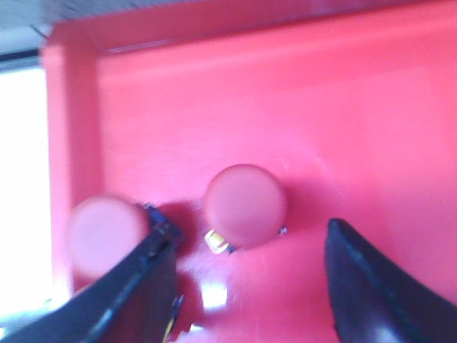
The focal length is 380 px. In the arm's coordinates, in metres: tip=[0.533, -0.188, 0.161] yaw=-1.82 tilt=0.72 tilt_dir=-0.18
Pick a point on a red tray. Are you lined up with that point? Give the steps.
Red tray: at (369, 110)
Going straight down, the gripper lands at: (271, 271)
Offset right in the picture ≈ 0.071 m
Offset up in the picture ≈ 0.103 m
Picture right, in the arm's axes = (cos(yaw), sin(yaw)) = (cos(-1.82), sin(-1.82)) = (-0.247, -0.969)
Picture up, in the arm's axes = (-sin(yaw), cos(yaw)) = (0.969, -0.247)
Move = offset right × picture right + offset up × picture up = 0.071 × (-0.247, -0.969) + 0.103 × (0.969, -0.247) = (0.082, -0.094) m
Target = tip + move = (0.533, -0.188) + (0.082, -0.094) = (0.615, -0.282) m
Length of the move = √(0.082² + (-0.094)²) = 0.125 m
Lined up (within 0.02 m)? 0.125 ≥ 0.02, so no
